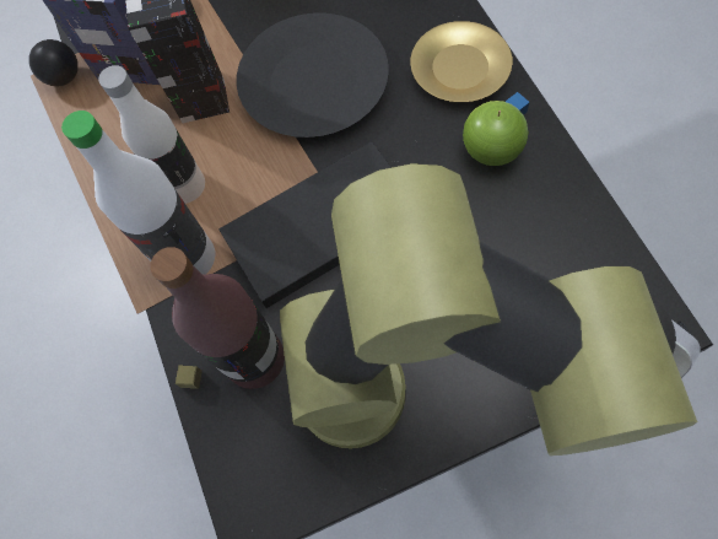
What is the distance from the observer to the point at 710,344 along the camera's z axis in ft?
2.504

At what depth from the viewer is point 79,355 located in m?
1.573

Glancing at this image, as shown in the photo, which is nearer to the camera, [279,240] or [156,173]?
[156,173]

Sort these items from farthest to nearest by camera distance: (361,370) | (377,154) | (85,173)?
(85,173)
(377,154)
(361,370)

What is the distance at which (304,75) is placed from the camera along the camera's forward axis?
0.958 metres

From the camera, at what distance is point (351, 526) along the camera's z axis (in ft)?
4.507

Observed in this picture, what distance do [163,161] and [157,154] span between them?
1.7 centimetres

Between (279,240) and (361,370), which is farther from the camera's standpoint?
(279,240)

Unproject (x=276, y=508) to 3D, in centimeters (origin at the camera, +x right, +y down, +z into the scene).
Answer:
(-9.3, 27.1, 73.4)

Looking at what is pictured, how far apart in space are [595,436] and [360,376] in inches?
8.30

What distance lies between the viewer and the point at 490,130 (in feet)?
2.676

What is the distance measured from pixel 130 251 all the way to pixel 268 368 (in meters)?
0.276

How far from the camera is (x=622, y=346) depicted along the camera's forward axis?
414 mm

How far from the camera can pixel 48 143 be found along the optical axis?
1.824 meters

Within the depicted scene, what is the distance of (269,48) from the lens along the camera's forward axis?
0.973 meters

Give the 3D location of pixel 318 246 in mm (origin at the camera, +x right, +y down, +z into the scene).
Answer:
(-52, -30, 823)

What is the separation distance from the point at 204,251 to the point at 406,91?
14.70 inches
